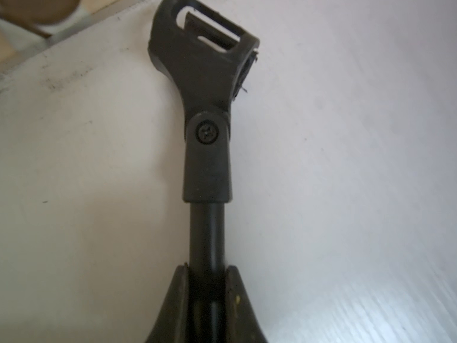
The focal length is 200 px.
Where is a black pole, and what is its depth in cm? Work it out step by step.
Location: (206, 326)
Opposite edges: (189, 273), (224, 273)
Span in the image = 224 - 189 = 35 px
Physical span ≈ 1.3 cm
Distance from the camera = focal length × physical span / span in the image = 200 × 1.3 / 35 = 7.4 cm
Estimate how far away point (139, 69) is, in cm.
12.0
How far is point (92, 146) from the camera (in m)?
0.113
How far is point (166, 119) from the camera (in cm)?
11.4
